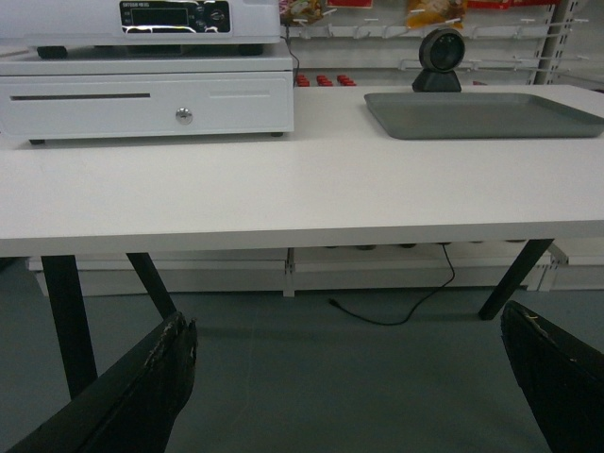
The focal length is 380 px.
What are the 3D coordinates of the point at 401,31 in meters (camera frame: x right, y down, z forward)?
(0.333, -0.706, 1.320)

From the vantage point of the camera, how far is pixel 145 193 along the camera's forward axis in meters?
0.409

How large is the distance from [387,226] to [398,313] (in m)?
1.043

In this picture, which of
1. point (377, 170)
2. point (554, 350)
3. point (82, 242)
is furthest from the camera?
point (377, 170)

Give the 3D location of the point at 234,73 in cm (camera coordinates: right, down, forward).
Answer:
(-9.6, -21.3, 50.6)

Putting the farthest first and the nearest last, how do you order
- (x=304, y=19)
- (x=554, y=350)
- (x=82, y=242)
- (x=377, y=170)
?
(x=304, y=19) > (x=377, y=170) > (x=82, y=242) > (x=554, y=350)

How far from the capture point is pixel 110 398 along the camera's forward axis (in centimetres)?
6.9

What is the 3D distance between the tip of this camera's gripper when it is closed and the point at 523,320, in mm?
45

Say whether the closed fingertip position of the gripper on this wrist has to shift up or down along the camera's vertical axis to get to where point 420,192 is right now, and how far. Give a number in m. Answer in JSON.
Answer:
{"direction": "up", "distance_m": 0.067}

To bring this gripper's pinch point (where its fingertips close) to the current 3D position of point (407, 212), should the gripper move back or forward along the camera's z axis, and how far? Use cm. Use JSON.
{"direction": "forward", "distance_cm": 27.1}

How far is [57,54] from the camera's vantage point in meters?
0.493

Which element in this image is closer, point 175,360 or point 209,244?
point 175,360

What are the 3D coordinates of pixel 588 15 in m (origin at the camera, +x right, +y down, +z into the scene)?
(0.979, -0.753, 1.301)

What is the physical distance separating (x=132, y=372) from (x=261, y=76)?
497 mm

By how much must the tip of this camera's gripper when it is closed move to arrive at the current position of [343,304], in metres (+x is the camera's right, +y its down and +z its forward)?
(0.121, 0.235, 1.258)

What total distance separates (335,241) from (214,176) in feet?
0.594

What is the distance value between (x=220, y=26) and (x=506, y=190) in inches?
15.92

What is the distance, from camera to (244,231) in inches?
13.48

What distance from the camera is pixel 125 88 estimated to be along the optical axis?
0.493m

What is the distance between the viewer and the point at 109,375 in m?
0.074

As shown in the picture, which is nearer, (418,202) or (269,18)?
(418,202)

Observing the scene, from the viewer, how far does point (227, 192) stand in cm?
41.1

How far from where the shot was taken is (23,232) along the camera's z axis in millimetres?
341

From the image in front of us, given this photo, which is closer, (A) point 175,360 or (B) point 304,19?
(A) point 175,360

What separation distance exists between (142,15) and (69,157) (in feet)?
0.675

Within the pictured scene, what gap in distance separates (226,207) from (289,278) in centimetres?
97.6

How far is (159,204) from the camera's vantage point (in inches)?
15.31
